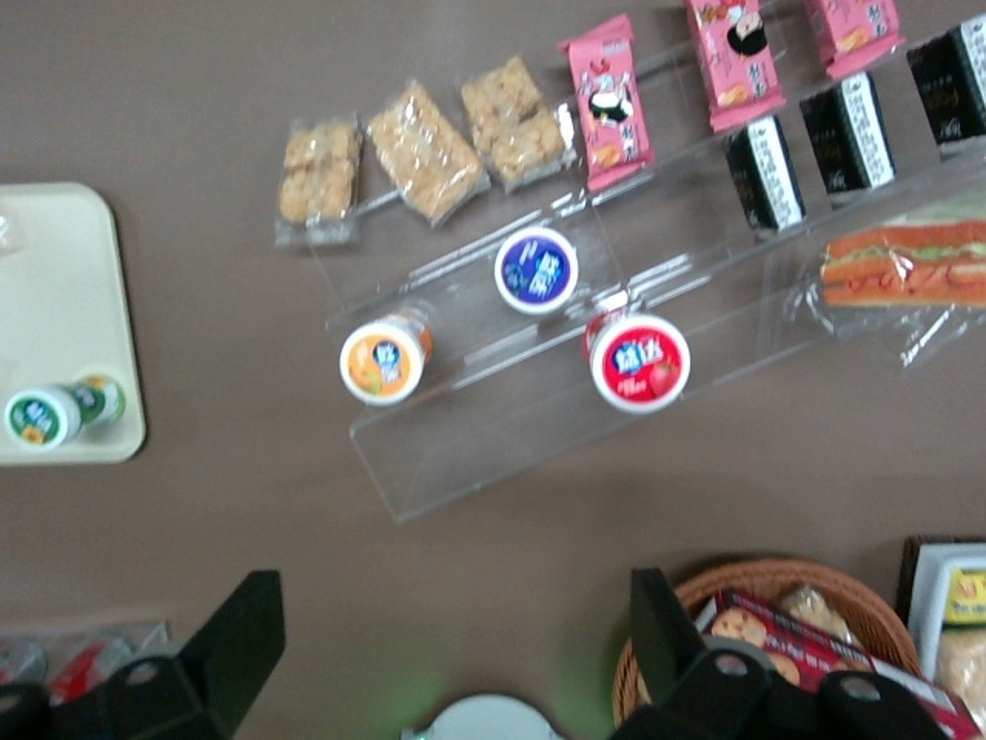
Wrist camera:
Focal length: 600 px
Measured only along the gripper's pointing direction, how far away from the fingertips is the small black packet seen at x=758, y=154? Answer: About 26.1 centimetres.
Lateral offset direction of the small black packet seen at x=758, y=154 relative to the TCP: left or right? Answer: Right.
